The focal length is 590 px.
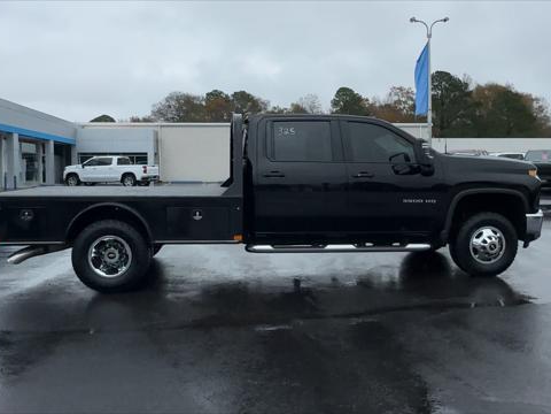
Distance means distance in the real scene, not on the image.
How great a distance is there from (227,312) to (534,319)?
3111mm

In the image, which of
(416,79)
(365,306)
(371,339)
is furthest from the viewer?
(416,79)

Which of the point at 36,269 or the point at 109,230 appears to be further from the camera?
the point at 36,269

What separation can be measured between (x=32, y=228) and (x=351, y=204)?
3822 mm

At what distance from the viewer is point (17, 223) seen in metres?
6.81

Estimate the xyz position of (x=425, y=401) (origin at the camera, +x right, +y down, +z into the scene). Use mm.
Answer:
(1016, 1320, 4005)

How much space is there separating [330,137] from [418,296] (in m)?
2.23

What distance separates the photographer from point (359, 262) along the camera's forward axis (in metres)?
8.97

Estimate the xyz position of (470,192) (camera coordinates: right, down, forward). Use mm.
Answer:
(2453, -181, 7453)

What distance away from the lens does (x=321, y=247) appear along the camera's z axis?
733 cm

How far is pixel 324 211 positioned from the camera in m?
7.28

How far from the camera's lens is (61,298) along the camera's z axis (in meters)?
6.91

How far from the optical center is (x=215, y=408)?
12.8 ft

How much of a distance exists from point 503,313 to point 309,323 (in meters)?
2.05

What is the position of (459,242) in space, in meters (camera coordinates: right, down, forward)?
(2.36, 0.45, 7.58)

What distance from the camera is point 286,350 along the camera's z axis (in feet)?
16.5

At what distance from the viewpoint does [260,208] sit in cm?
723

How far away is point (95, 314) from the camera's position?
20.3 feet

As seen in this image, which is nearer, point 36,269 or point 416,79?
point 36,269

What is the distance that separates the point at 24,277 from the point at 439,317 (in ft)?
18.2

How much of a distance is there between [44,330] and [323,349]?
271cm

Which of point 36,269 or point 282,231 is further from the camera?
point 36,269

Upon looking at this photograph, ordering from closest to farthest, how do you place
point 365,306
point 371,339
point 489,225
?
point 371,339 → point 365,306 → point 489,225
